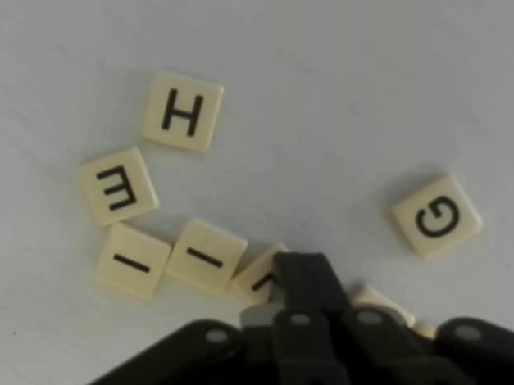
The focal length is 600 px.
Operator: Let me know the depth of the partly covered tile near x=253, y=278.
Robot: About 17.5 cm.
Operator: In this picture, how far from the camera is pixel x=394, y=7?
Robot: About 16.1 cm.
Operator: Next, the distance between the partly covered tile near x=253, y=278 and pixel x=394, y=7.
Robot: About 8.2 cm.
